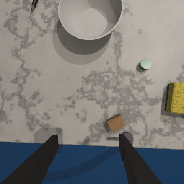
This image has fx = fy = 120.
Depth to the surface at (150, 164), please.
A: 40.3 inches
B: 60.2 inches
A
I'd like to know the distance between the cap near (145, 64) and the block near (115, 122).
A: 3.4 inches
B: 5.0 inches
B
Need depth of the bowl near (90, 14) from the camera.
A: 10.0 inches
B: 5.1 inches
A
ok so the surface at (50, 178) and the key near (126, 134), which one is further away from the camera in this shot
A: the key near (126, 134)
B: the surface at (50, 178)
B
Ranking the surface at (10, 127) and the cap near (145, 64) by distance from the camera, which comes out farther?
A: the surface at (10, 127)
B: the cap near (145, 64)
A
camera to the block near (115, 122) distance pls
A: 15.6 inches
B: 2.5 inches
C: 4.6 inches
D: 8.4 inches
D
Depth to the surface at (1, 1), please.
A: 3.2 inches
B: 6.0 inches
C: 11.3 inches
C
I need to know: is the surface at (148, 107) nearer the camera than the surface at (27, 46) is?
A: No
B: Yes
B
